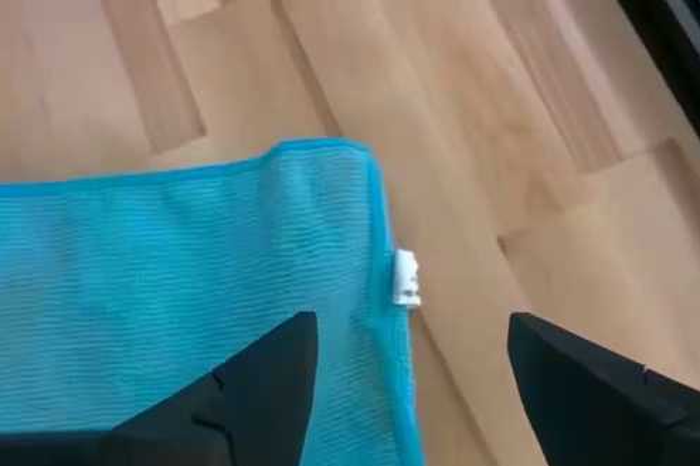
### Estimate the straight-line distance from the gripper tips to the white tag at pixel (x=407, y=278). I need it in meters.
0.057 m.

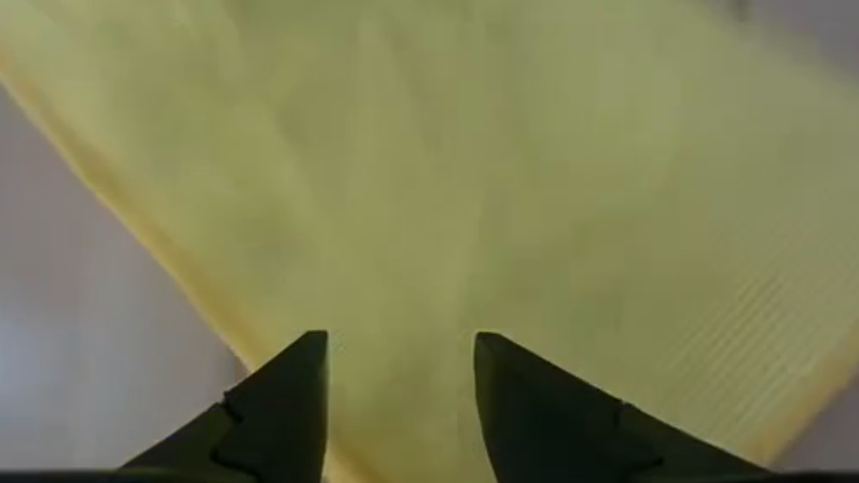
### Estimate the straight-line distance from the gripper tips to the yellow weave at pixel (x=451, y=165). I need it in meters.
0.062 m.

